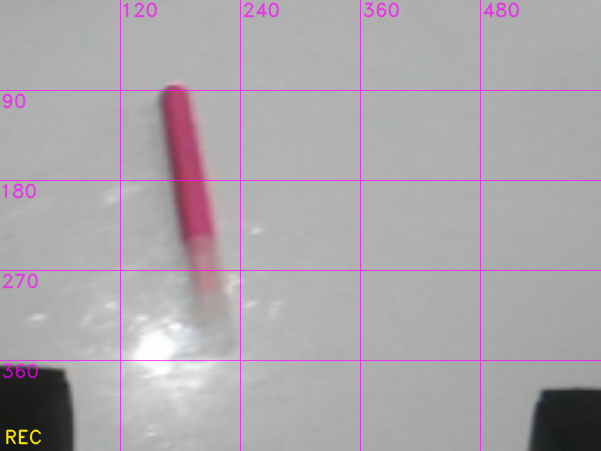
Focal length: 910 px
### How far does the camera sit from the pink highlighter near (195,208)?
39.3 cm

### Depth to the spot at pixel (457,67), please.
46.3 cm

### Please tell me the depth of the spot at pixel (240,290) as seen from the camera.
38.2 cm

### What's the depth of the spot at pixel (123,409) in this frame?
35.0 cm

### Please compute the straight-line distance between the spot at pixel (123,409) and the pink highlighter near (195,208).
9.2 cm

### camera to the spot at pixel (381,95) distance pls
45.2 cm

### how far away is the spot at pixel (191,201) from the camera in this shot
39.6 cm

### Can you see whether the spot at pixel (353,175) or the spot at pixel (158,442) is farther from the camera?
The spot at pixel (353,175)

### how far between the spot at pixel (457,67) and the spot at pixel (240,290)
17.1 cm

